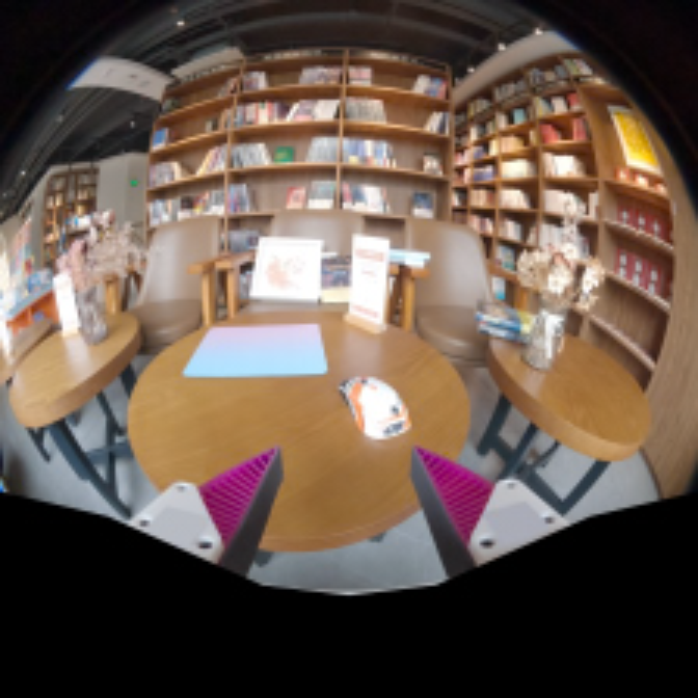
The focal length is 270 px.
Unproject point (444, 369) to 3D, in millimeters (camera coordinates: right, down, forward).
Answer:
(179, 40, 494)

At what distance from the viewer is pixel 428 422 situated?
14.36 inches

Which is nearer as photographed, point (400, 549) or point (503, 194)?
point (400, 549)

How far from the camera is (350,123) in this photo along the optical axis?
1478 mm

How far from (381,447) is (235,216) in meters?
2.158

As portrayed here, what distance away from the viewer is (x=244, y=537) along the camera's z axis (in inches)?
3.02

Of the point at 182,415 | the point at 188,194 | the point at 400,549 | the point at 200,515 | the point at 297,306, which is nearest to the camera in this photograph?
the point at 200,515

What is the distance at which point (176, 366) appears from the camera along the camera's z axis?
1.433 feet

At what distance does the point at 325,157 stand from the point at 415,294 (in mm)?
1349

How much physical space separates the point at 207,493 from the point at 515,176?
3.235 metres

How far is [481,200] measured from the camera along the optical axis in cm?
291.7

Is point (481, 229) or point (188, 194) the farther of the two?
point (481, 229)

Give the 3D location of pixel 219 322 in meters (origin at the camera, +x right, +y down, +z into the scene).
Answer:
(-0.320, -0.063, 0.621)

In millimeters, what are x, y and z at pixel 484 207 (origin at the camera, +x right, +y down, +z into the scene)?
(1717, -1785, 2809)

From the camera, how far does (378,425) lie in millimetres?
332

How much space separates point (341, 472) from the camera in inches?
11.27

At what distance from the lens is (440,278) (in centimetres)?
118.9

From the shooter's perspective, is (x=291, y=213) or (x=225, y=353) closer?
(x=225, y=353)

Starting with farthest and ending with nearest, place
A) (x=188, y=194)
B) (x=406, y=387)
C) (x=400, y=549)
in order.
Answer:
(x=188, y=194)
(x=400, y=549)
(x=406, y=387)

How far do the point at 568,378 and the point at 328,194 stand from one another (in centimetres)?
190.3

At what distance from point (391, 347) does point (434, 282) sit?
760mm

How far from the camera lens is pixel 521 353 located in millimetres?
569

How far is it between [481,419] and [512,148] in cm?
276.4
